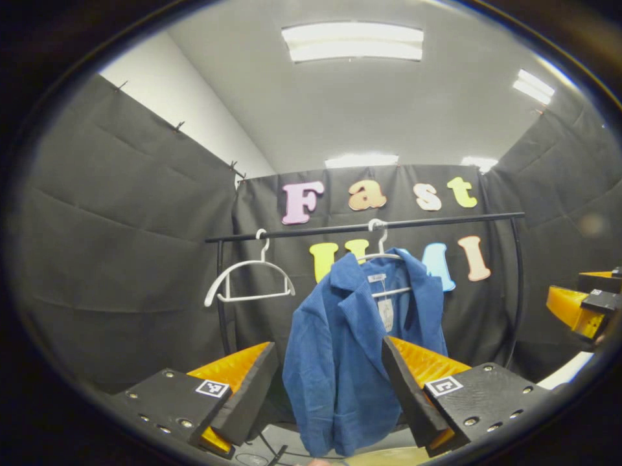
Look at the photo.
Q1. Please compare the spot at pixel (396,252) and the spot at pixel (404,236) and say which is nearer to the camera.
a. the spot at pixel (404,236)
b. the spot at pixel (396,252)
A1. b

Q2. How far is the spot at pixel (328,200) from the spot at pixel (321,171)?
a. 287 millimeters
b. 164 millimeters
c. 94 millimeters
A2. a

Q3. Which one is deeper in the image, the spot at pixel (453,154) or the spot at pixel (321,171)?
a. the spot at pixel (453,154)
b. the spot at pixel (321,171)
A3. a

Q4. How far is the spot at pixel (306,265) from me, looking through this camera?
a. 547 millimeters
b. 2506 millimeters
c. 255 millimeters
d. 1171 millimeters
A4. d

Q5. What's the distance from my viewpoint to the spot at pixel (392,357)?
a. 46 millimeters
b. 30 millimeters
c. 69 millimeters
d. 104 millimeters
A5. d

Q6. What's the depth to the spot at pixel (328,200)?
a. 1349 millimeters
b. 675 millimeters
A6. a

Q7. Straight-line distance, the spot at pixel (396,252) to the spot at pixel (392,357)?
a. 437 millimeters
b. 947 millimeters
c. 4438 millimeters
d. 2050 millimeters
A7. a

